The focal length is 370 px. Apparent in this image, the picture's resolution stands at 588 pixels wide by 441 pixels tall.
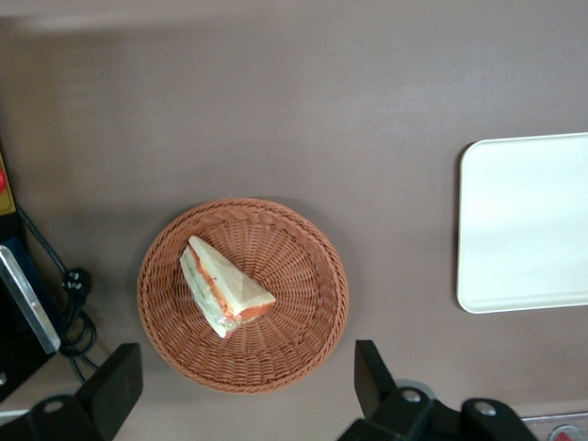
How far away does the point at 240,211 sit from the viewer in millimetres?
492

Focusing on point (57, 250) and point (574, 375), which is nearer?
point (57, 250)

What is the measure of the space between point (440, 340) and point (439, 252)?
0.492 feet

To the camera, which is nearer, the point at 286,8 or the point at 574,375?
the point at 286,8

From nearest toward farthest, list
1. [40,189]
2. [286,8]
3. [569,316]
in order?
1. [286,8]
2. [40,189]
3. [569,316]

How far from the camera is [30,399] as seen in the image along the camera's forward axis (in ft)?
1.931

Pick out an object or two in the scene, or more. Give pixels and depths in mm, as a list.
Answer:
- round reddish-brown wicker basket [302,343]: 551 mm

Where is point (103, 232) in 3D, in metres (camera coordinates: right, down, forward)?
(-0.280, 0.017, 0.535)

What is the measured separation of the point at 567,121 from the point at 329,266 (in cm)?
39.3

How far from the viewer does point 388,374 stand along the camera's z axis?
0.118 m

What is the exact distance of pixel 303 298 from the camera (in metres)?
0.548

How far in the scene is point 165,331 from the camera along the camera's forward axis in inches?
20.80

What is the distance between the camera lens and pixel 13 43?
0.480 m

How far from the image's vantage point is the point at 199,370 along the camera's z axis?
1.767 ft

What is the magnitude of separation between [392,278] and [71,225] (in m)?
0.484

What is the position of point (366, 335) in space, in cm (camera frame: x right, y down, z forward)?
(11.5, 18.4, 57.9)

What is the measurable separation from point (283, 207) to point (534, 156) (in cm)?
36.9

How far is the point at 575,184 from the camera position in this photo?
529mm
